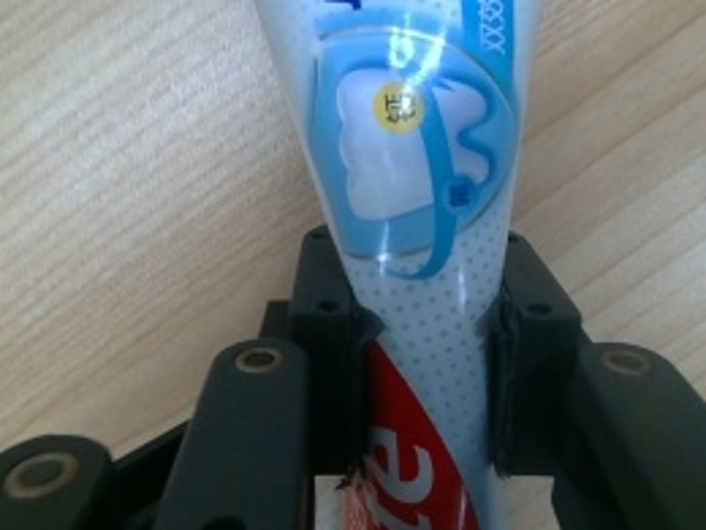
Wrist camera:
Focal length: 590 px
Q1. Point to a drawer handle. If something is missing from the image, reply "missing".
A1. missing

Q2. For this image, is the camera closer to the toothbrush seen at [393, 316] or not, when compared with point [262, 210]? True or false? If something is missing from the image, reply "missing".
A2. missing

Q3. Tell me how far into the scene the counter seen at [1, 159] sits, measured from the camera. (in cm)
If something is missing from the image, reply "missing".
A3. 11.1

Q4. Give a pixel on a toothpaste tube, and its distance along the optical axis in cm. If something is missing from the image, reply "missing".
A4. [414, 129], 7.2 centimetres

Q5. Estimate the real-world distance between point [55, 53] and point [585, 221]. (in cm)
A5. 10.2

